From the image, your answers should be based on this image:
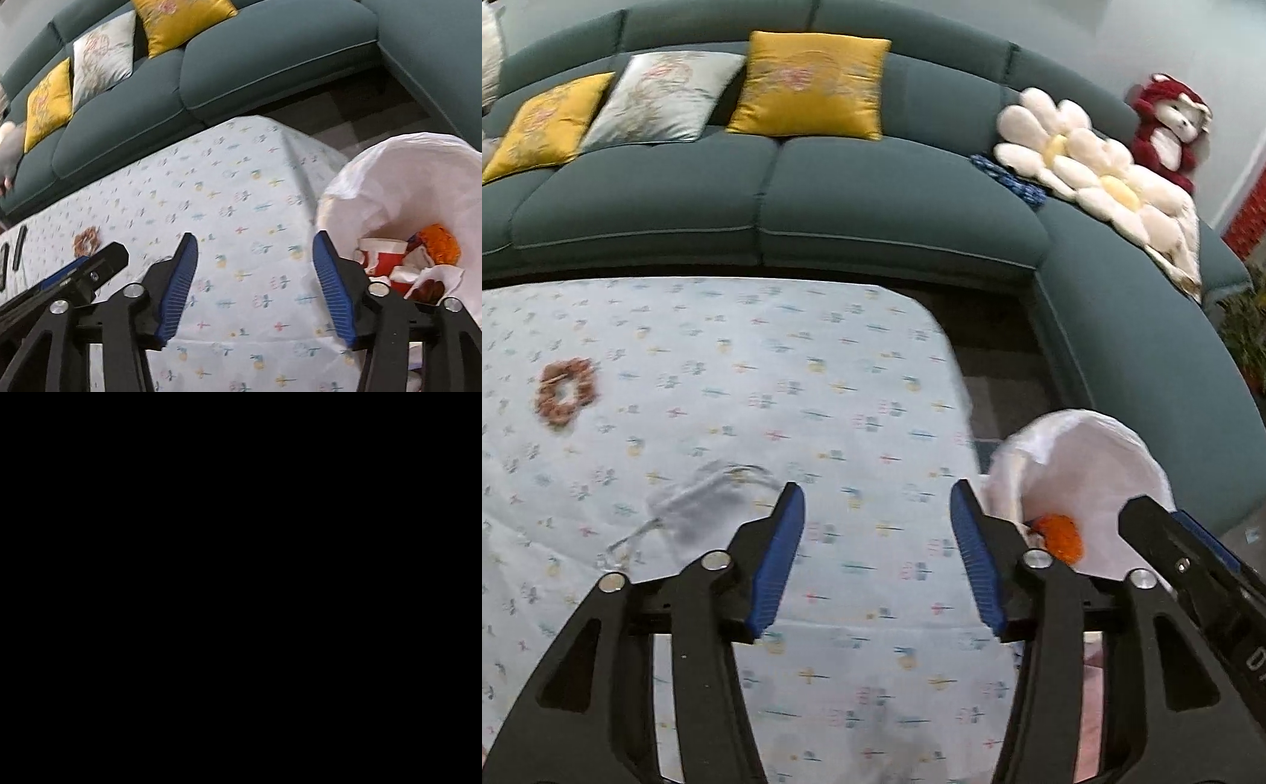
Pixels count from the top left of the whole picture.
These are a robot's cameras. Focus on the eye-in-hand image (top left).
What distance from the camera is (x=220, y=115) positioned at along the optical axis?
2.902ft

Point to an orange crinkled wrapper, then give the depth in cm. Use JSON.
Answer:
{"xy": [440, 237], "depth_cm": 34.1}

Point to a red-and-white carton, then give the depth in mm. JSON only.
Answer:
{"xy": [384, 256], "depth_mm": 377}

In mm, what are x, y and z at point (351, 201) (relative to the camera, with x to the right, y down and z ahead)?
(132, 9, 301)

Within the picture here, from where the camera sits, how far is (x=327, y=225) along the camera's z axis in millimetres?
280

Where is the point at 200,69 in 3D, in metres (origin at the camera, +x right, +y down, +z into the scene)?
(-0.141, -0.415, 0.803)

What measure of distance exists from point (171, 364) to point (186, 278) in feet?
0.86

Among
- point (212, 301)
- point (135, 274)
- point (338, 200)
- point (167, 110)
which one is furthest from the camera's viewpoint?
point (167, 110)

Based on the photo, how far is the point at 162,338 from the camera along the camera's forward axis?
0.235 ft

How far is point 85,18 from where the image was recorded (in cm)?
104.5

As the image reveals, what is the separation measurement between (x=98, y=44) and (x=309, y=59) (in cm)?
97.0

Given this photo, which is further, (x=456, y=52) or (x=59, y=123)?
(x=59, y=123)

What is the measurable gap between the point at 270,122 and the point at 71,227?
1.640 ft

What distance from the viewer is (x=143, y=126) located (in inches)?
34.29

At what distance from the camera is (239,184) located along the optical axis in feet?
1.30

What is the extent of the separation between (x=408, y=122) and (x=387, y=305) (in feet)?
3.29

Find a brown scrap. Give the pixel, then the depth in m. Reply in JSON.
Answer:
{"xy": [431, 288], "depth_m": 0.309}

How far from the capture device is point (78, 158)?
94.6 cm

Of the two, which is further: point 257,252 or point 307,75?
point 307,75

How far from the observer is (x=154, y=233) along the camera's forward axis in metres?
0.41
